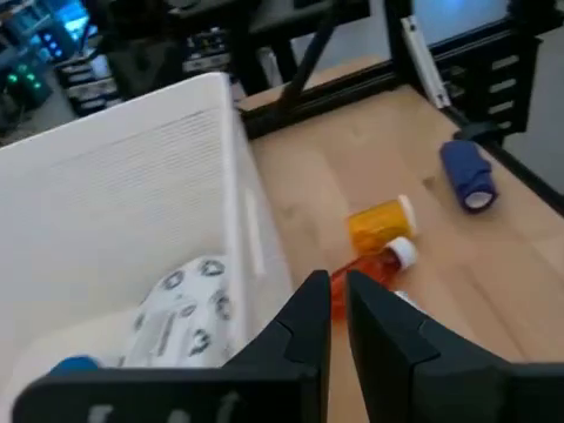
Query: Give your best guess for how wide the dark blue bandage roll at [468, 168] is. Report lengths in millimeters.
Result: A gripper closing on the dark blue bandage roll at [468, 168] needs an opening of about 43 mm.
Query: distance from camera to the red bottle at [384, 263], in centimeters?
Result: From the viewpoint of this photo, the red bottle at [384, 263] is 36.5 cm away.
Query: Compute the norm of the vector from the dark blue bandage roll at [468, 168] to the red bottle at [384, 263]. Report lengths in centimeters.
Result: A string stretched from the dark blue bandage roll at [468, 168] to the red bottle at [384, 263] would measure 14.1 cm.
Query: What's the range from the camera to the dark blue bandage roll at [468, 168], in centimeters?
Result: The camera is separated from the dark blue bandage roll at [468, 168] by 40.1 cm.
